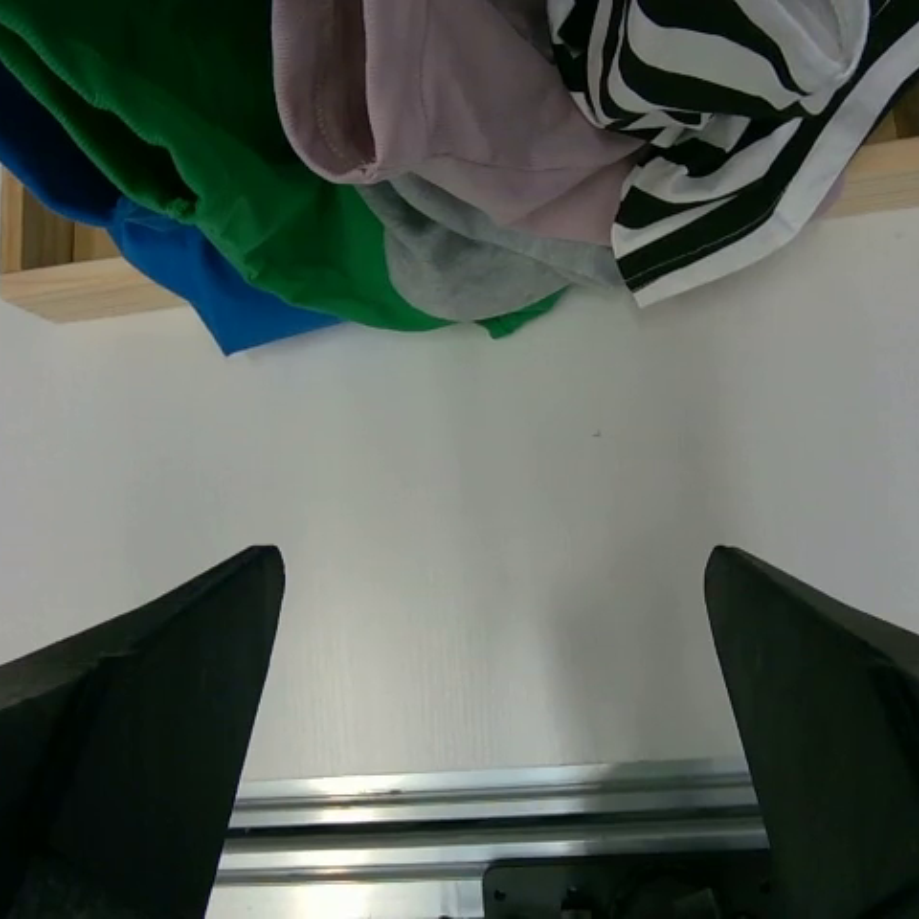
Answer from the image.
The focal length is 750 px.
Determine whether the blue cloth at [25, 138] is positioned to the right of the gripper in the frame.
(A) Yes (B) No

B

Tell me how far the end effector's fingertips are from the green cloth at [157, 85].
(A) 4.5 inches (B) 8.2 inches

B

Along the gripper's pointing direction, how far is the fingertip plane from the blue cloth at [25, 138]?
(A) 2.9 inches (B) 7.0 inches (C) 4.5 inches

B

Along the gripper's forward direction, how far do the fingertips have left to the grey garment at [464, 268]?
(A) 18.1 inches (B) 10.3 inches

B

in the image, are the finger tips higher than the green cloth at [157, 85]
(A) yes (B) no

B

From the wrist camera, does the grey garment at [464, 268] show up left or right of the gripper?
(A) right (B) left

B

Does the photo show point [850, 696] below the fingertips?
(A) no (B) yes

B

